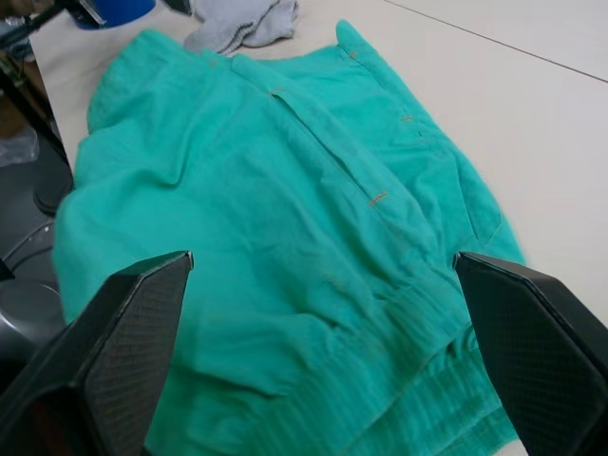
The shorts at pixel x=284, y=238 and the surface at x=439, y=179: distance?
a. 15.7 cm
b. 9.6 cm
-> b. 9.6 cm
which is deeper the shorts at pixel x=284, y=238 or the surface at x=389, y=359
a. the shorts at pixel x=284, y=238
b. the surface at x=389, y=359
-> a. the shorts at pixel x=284, y=238
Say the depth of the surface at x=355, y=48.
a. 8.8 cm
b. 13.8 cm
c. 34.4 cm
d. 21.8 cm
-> c. 34.4 cm
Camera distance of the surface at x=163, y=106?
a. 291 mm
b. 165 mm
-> a. 291 mm
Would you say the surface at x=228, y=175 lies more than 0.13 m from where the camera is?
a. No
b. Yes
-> b. Yes
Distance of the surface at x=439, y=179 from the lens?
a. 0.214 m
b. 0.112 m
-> a. 0.214 m
